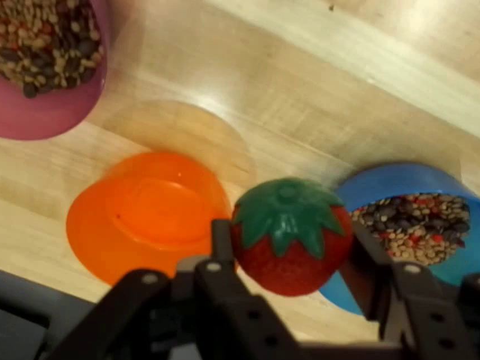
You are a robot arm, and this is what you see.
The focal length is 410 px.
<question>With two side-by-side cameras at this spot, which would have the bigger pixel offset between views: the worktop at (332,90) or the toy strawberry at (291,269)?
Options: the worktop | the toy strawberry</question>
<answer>the toy strawberry</answer>
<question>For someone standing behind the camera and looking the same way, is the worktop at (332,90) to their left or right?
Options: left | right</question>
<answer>right</answer>
